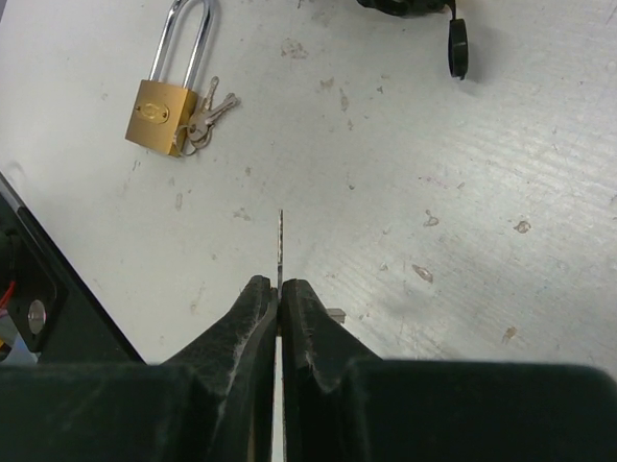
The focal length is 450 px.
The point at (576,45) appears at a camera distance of 17.9 cm.
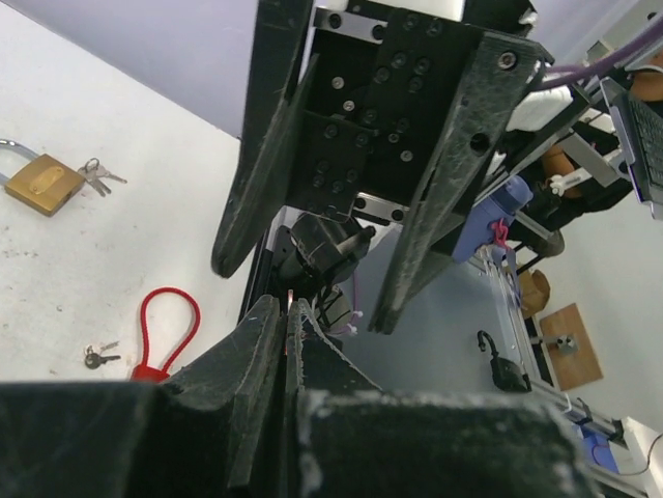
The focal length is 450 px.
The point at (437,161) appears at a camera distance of 17.2 cm.
